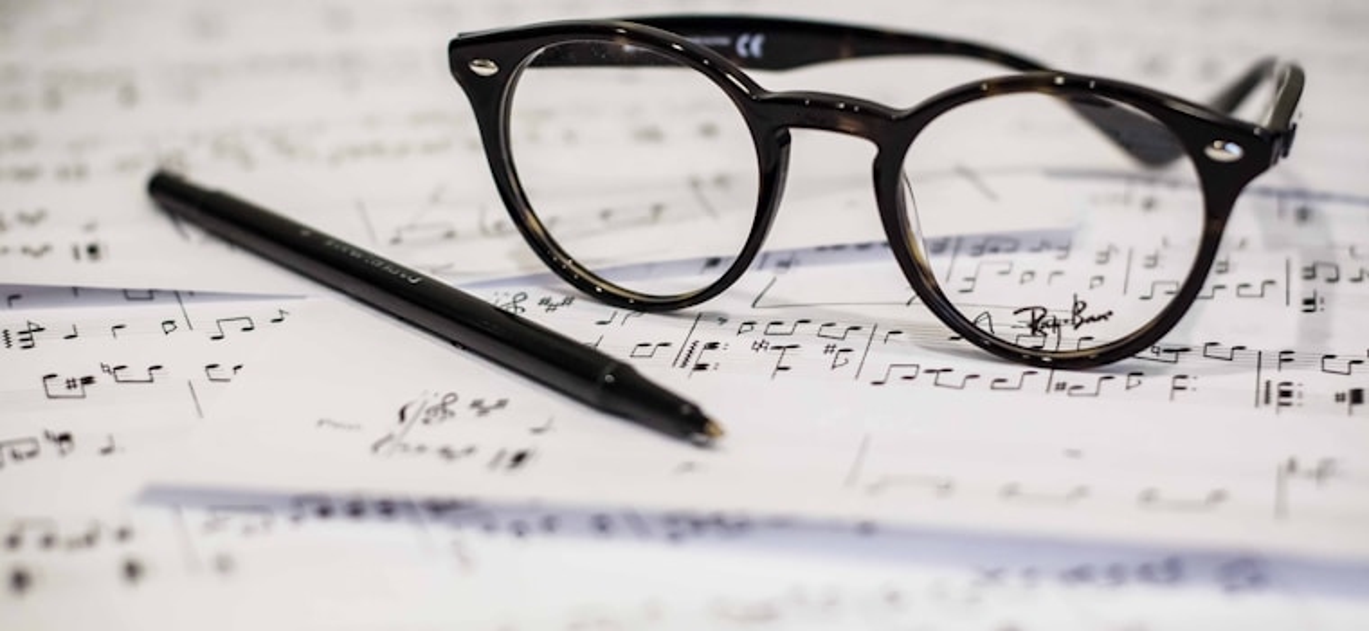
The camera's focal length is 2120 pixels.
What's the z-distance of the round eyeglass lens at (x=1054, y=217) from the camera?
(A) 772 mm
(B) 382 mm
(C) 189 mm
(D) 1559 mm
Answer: (B) 382 mm
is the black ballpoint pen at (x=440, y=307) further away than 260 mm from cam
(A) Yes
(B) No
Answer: (A) Yes
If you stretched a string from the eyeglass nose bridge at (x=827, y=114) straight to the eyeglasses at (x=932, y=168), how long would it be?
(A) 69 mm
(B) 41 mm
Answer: (A) 69 mm
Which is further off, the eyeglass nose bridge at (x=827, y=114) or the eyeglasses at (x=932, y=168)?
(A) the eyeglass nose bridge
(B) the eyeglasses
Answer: (B) the eyeglasses
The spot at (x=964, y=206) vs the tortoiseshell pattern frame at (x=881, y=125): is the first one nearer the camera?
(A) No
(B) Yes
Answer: (A) No
